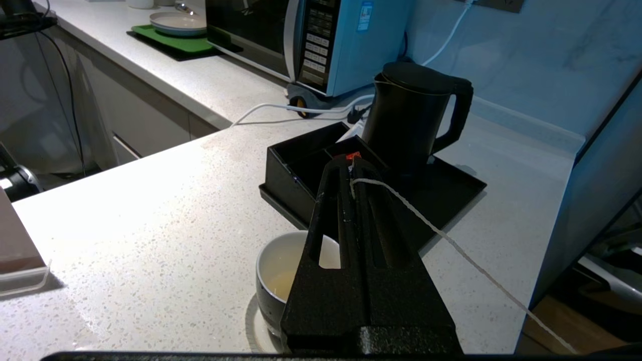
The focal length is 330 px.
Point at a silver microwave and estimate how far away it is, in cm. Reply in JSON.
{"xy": [322, 43], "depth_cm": 72.4}
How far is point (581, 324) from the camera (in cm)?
134.1
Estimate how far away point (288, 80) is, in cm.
81.5
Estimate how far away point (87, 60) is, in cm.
113.2
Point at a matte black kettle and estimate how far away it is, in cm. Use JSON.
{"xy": [415, 89], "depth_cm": 47.4}
